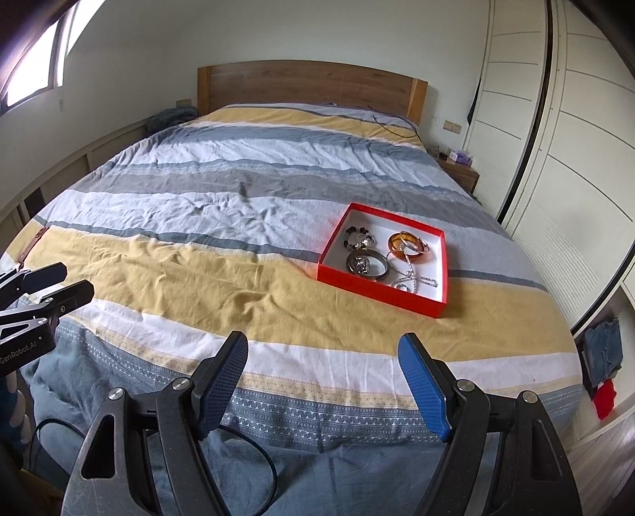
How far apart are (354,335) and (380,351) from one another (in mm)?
38

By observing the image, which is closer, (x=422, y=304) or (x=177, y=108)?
(x=422, y=304)

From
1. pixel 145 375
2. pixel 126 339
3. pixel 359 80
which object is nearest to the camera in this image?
pixel 145 375

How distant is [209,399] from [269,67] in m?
2.087

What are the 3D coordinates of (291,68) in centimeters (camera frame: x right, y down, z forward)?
(-23.9, -151.8, 137.4)

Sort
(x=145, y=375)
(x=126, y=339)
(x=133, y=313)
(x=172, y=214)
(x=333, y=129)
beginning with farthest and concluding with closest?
1. (x=333, y=129)
2. (x=172, y=214)
3. (x=133, y=313)
4. (x=126, y=339)
5. (x=145, y=375)

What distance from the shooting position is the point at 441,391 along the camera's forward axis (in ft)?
0.226

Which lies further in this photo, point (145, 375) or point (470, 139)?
point (470, 139)

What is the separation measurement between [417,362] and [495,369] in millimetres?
291

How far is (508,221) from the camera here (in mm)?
1219

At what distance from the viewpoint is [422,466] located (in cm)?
18.4

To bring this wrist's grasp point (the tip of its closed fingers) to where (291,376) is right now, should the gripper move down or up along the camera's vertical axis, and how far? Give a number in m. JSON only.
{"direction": "down", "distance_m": 0.080}

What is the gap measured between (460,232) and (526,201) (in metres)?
1.062

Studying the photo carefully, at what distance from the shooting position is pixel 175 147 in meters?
0.892

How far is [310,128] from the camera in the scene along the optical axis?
4.043 ft

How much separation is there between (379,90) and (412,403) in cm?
196.9

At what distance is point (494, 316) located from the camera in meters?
0.346

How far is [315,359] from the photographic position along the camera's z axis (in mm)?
275

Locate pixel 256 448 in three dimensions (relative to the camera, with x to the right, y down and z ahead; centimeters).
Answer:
(-6.8, 18.2, 19.6)

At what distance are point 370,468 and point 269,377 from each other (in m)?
0.149

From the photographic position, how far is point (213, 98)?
1.508 meters

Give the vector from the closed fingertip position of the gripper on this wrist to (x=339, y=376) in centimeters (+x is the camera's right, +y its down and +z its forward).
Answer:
(1.7, 8.3, 13.0)

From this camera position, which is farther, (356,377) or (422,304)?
(422,304)

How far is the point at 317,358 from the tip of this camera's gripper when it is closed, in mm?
162

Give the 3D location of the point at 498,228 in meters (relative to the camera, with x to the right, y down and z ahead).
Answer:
(0.535, -0.128, 0.602)

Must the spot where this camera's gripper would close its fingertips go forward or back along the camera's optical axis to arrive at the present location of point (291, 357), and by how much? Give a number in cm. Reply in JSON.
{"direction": "forward", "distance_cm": 14.6}

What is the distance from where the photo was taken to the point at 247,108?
4.330 ft
